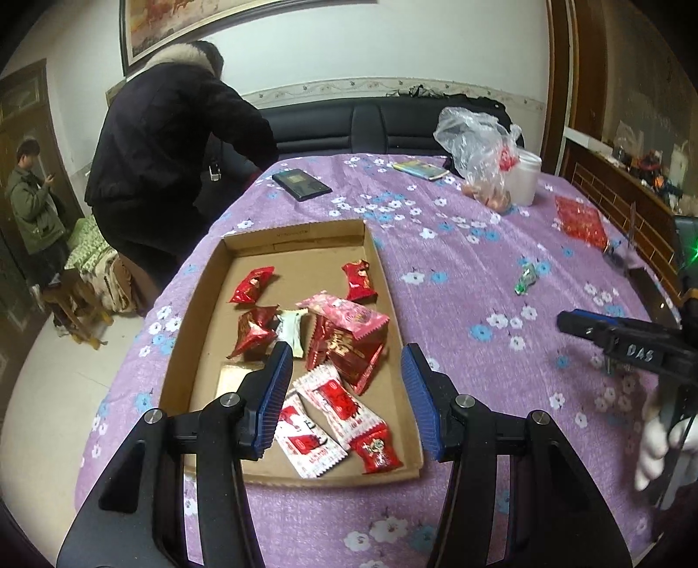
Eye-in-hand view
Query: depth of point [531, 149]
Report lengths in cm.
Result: 141.0cm
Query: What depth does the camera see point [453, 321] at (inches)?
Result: 10.6in
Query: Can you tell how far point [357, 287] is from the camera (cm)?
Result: 29.4cm
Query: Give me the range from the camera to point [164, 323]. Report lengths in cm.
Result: 27.5cm
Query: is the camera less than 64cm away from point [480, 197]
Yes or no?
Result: yes
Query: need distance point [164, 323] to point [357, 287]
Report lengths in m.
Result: 0.241m
